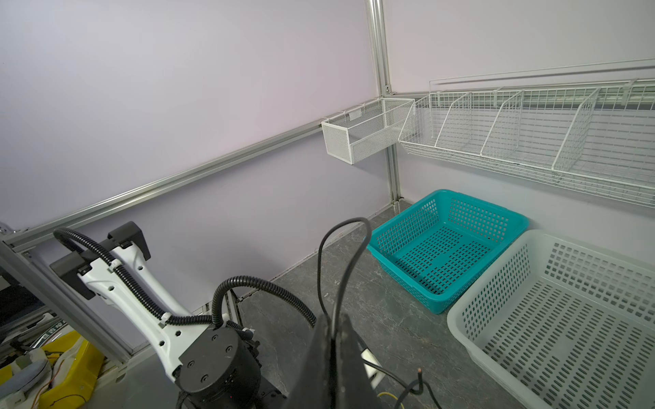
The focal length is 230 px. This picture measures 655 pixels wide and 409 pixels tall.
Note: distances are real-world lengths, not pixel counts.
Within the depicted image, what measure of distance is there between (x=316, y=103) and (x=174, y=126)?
39.1 cm

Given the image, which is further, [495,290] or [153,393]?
[153,393]

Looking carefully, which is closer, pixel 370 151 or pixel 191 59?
pixel 191 59

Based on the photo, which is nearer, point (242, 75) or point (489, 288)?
point (489, 288)

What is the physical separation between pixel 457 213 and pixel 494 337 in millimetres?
353

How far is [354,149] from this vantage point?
0.641m

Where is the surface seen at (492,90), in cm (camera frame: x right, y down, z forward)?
(37.7, -23.2, 53.8)

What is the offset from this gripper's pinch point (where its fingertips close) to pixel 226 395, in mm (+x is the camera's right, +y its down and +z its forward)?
(-97, 124, 120)

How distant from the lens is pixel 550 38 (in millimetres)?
434

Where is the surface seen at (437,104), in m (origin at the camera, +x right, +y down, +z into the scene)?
(0.310, -0.250, 0.669)

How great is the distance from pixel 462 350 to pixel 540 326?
161mm

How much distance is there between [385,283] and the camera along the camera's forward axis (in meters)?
0.639

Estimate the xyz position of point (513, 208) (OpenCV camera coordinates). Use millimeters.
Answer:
(497, 31, 624)

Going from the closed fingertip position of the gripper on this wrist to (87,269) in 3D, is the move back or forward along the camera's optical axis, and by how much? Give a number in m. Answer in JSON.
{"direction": "forward", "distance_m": 0.206}

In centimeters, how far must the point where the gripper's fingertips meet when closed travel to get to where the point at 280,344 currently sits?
56.8

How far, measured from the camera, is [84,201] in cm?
50.9

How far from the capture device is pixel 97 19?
44.7cm

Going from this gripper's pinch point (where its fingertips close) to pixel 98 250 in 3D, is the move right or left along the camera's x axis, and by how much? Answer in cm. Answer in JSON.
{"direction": "left", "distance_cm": 29.9}

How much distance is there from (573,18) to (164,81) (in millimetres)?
817

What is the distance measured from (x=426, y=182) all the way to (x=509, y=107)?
36.3 cm

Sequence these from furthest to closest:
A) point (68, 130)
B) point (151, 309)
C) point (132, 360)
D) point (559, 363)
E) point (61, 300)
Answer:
point (132, 360), point (61, 300), point (68, 130), point (559, 363), point (151, 309)

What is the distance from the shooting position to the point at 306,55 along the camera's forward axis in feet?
2.190

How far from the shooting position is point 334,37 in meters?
0.694

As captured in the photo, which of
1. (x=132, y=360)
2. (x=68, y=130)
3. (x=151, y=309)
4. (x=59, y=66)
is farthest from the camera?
(x=132, y=360)

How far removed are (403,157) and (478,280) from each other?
0.534 meters

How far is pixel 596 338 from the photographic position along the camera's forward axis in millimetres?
423

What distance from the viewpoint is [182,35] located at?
51.7cm
